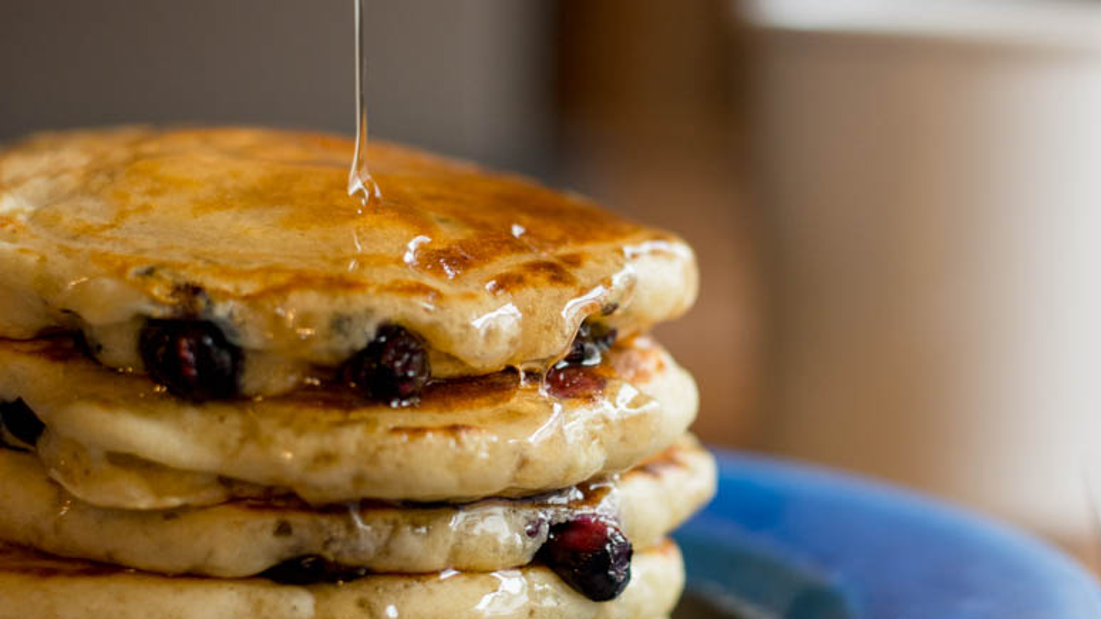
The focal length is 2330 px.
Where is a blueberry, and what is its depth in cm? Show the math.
Pixel: (191, 359)
Endpoints: (140, 335), (239, 382)
Apparent size = sqrt((239 - 140)^2 + (382 - 335)^2) = 110 px
True size ≈ 1.2 cm
Distance from the camera = focal length * true size / apparent size = 2330 * 1.2 / 110 = 25.4 cm
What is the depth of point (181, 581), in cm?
26.2
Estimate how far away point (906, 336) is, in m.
0.450
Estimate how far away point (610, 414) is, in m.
0.275
